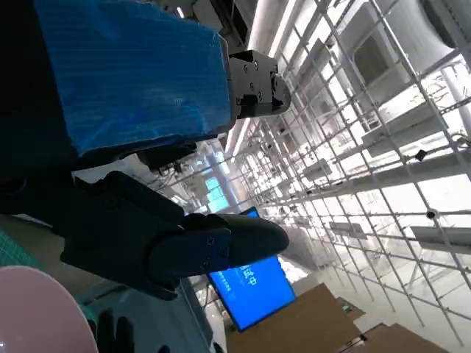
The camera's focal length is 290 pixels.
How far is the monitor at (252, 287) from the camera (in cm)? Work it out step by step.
Real span ~ 32.4 cm
Edges: (224, 303), (283, 270)
Span in pixels = sqrt((283 - 224)**2 + (303 - 270)**2) = 68 px
Depth = focal length * real span / span in pixels = 290 * 32.4 / 68 = 138.2 cm
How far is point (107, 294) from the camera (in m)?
1.078
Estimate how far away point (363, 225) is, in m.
4.606
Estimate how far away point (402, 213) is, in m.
3.578
